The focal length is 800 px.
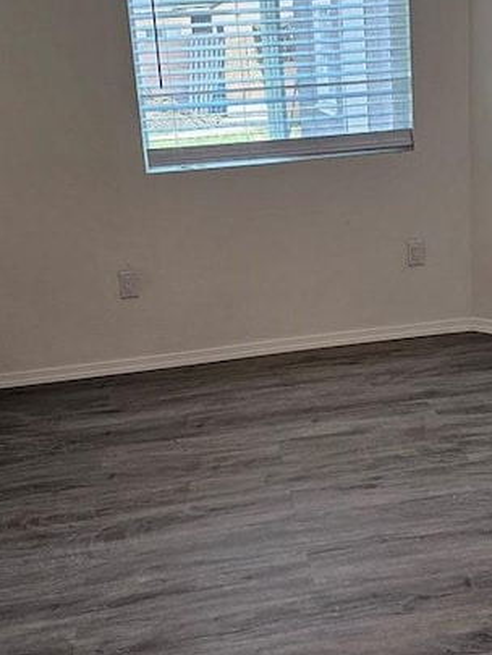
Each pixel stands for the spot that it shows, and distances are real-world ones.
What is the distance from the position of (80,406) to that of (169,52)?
149 centimetres

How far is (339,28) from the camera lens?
326cm

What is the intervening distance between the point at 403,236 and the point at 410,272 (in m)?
0.18

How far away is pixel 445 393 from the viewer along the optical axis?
3155 mm

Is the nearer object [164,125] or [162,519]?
[162,519]

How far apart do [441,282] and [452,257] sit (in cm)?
13

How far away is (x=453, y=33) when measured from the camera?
3.28 m

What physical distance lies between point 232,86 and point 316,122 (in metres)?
0.40

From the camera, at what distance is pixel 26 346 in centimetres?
357

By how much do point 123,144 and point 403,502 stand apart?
1.83 meters

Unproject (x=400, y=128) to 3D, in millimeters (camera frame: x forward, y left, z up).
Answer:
(3432, -689, 887)

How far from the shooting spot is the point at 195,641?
206 centimetres

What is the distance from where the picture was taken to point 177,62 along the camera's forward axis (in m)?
3.22

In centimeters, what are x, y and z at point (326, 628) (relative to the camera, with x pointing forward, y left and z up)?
(204, -20, -74)

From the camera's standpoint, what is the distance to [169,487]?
8.99ft

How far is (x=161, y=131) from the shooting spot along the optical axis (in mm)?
3329

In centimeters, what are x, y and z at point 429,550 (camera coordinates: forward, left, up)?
(227, -52, -62)

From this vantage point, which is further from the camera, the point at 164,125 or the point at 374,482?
the point at 164,125

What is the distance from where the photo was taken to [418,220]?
140 inches

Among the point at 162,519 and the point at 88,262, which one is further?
the point at 88,262

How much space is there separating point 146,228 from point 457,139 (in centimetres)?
143
